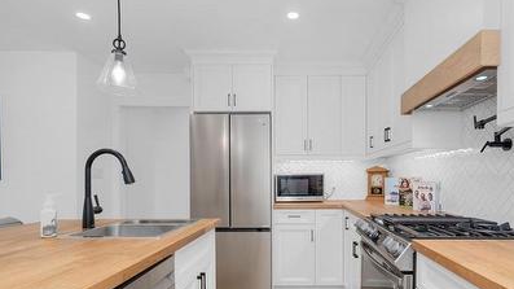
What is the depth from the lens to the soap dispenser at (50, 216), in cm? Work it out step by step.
Edge pixels: (48, 194), (48, 237)
True span across the line of sight ≈ 18.7 cm
Span in the image = 237 - 194 = 43 px
Focal length ≈ 320 px
Distance = focal length * true span / span in the image = 320 * 18.7 / 43 = 139.2 cm
